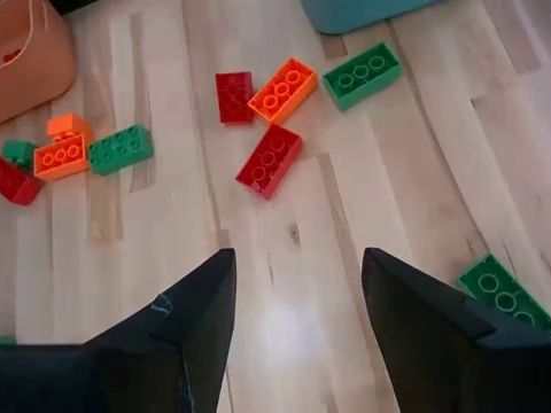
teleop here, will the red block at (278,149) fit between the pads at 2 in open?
Yep
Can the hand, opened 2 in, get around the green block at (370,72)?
Yep
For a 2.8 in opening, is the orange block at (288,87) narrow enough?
Yep
